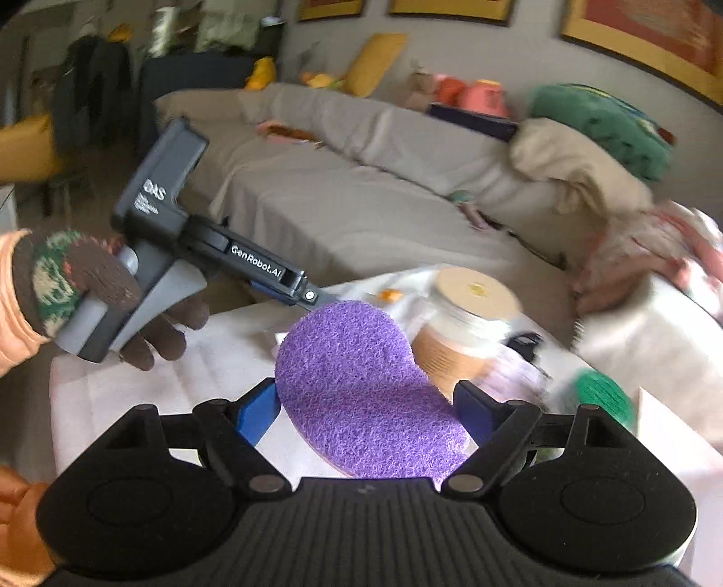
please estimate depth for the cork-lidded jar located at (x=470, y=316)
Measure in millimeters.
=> 244 millimeters.
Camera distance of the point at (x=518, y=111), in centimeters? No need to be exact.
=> 104 centimeters.
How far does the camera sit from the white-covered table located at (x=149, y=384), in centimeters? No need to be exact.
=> 23 centimeters.
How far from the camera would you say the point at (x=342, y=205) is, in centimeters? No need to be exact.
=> 82 centimeters.
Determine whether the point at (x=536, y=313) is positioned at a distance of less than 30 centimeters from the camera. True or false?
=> False.
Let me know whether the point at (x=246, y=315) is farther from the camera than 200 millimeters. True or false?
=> True.
